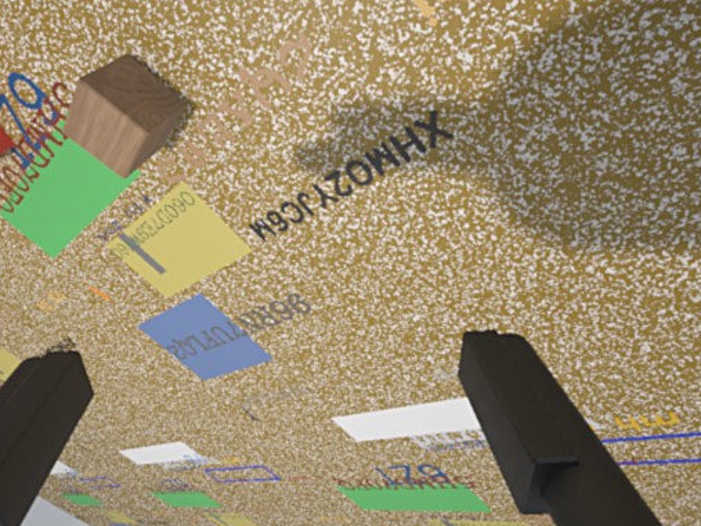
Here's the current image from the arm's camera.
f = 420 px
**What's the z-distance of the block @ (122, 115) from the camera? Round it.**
0.15 m.

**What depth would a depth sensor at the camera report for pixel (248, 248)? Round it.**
0.23 m.

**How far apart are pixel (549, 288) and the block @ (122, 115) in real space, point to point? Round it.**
0.19 m.

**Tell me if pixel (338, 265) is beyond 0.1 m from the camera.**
Yes.

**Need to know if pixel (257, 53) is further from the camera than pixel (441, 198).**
No.

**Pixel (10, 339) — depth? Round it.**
0.39 m.

